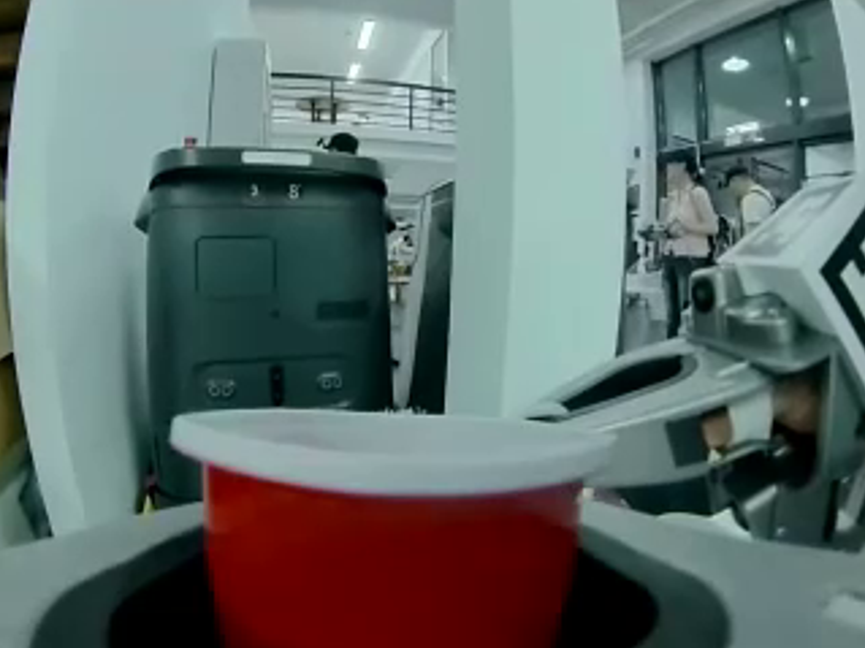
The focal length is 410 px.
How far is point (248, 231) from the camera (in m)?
0.79
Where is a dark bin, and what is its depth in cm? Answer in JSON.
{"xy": [269, 310], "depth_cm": 81.7}
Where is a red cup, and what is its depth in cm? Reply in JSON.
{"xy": [380, 624], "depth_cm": 6.3}
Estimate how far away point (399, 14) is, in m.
4.41
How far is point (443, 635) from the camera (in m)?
0.06
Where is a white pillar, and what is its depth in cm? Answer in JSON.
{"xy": [158, 101], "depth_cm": 112.0}
